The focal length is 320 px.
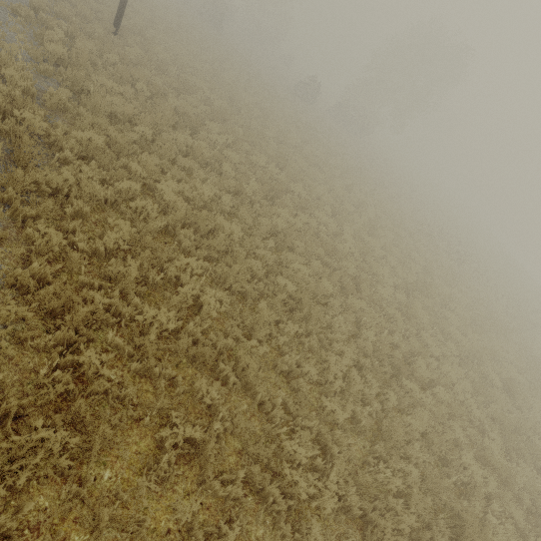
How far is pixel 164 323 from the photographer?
528 centimetres

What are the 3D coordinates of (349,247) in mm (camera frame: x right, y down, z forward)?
(3274, -987, 13206)

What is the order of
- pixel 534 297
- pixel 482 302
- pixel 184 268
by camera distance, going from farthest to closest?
pixel 534 297 > pixel 482 302 > pixel 184 268

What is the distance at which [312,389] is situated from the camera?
6.89 m

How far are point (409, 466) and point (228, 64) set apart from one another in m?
26.1

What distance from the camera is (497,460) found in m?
8.02

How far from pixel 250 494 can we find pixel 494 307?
2005cm

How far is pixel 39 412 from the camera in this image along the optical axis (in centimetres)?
398

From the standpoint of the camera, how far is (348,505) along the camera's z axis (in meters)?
5.30

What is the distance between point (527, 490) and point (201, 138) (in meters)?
14.5

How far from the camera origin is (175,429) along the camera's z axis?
13.7ft

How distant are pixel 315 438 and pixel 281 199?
859 centimetres

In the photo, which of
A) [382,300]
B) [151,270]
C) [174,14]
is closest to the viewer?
[151,270]

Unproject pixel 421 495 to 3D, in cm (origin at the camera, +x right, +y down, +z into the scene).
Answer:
(272, 404, 589)

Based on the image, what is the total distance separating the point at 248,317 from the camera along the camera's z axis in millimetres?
6774

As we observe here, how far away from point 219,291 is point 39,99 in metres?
7.01

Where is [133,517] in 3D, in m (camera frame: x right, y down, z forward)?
(-1.56, 2.81, 3.70)

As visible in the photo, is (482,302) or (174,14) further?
(174,14)

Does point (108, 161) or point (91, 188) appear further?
point (108, 161)

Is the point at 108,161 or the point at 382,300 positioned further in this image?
the point at 382,300

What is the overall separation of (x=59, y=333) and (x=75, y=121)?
235 inches

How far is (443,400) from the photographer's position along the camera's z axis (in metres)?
8.89

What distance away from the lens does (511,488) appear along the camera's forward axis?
311 inches
